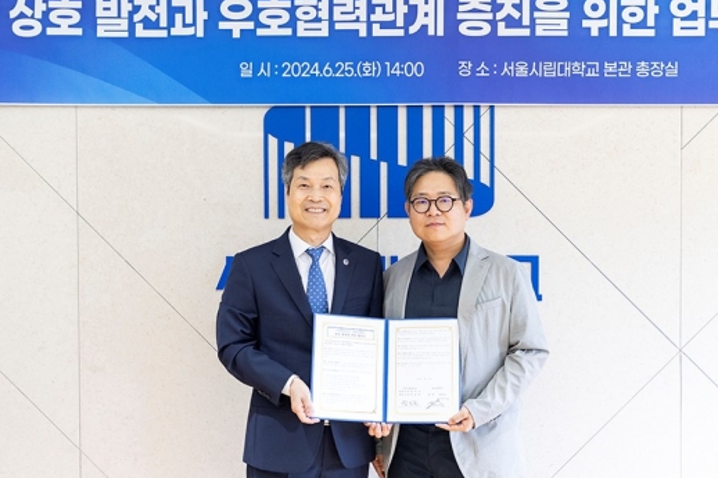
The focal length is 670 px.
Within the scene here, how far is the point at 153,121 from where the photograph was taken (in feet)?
8.44

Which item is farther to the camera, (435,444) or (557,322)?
(557,322)

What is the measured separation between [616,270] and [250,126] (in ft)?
4.84

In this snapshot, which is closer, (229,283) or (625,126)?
(229,283)

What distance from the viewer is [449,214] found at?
6.20ft

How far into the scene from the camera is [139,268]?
8.52 ft

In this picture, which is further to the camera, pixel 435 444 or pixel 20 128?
pixel 20 128

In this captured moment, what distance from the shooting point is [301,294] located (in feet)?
6.15

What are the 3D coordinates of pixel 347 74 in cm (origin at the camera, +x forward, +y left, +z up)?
(248, 4, 60)

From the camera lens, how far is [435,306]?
75.4 inches

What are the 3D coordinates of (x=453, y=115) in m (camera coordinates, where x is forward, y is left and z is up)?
(2.49, -0.35, 0.46)

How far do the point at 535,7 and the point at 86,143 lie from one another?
175 cm

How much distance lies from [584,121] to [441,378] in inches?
48.3

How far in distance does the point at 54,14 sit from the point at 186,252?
3.30ft

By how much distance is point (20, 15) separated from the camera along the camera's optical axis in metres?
2.55

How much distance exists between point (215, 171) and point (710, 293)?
1.92 metres

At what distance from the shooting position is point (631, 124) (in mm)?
2483

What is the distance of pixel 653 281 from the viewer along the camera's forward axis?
2495 millimetres

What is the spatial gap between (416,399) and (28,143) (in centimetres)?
181

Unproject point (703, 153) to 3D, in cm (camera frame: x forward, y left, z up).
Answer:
(248, -129, 32)

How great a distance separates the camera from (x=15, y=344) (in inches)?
103
